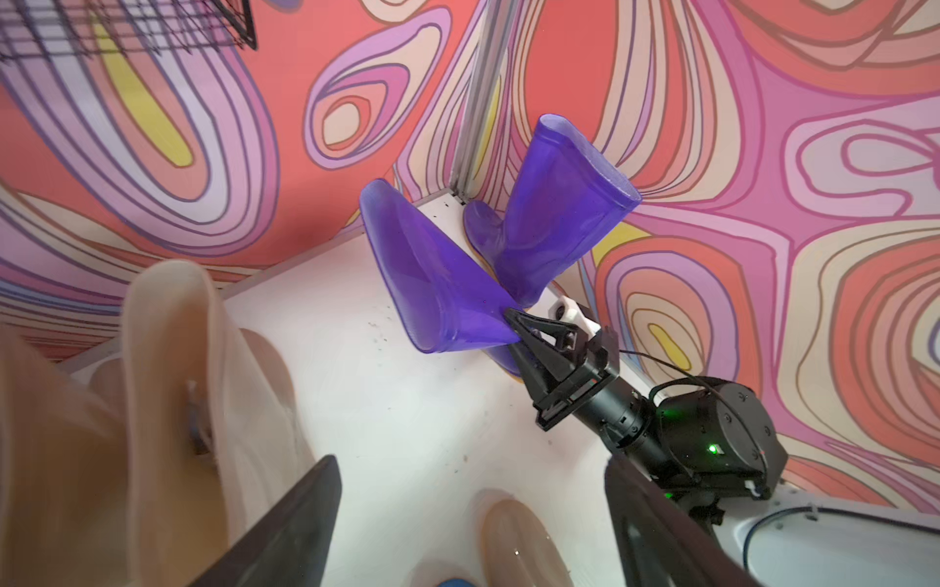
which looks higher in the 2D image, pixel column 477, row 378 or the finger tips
pixel column 477, row 378
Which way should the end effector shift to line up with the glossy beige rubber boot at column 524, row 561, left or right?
right
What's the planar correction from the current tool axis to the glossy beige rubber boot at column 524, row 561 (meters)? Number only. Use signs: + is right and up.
0.056, -0.313
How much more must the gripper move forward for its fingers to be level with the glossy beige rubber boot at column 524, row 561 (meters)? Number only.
0.127
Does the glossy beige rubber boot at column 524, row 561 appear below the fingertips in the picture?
yes
